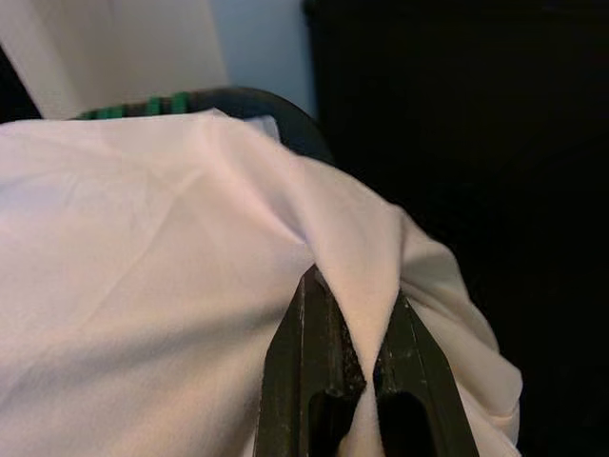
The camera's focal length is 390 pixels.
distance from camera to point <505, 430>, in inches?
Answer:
4.6 in, roughly.
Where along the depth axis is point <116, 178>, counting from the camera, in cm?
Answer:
It's about 13.8 cm away.
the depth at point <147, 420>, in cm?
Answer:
Depth: 7.6 cm.
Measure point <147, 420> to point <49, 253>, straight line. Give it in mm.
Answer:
Straight line: 61 mm.
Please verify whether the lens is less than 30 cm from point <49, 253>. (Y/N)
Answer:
Y.
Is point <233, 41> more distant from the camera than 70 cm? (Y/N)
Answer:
N.
